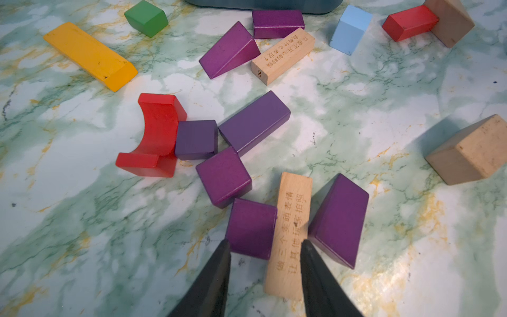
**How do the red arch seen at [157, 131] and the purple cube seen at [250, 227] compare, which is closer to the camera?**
the purple cube

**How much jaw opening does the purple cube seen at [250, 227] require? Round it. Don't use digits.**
three centimetres

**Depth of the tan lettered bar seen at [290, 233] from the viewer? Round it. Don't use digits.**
thirteen centimetres

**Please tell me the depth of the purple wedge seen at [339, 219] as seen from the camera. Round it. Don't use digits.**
thirteen centimetres

